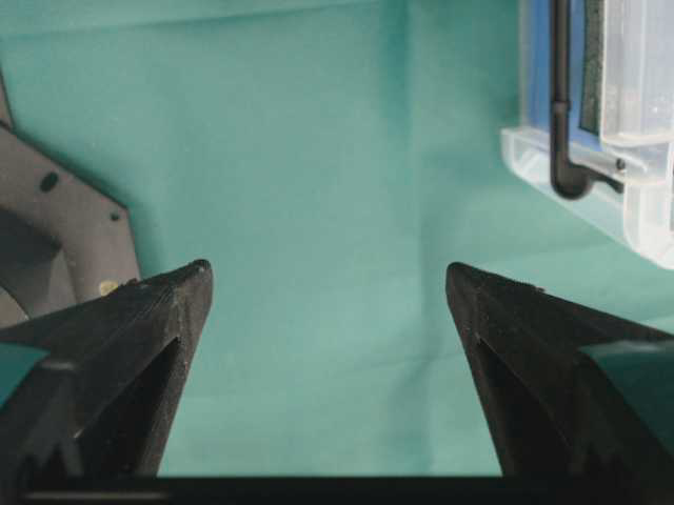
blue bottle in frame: no
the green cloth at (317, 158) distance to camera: 0.414 m
